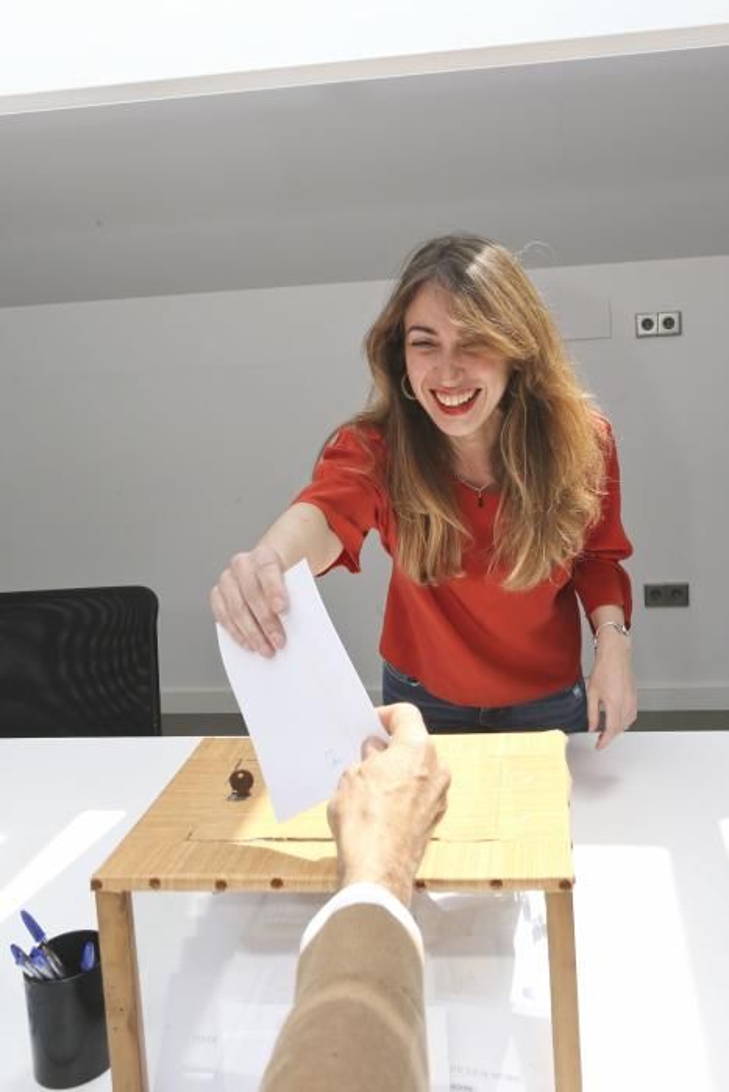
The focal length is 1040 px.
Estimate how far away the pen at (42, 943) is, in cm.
94.0
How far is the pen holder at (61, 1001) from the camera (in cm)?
90.2
